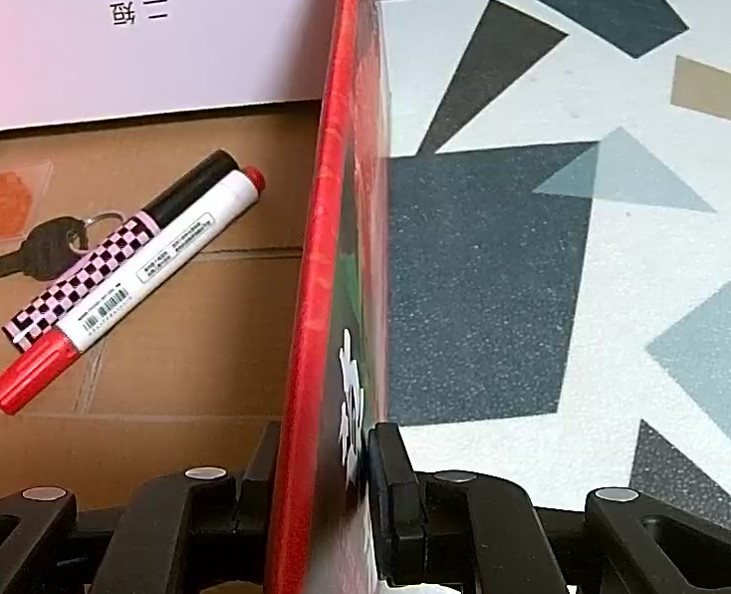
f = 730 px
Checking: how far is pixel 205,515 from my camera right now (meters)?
0.090
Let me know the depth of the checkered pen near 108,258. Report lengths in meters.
0.283
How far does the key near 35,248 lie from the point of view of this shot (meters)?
0.311
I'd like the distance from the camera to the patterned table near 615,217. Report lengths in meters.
0.303
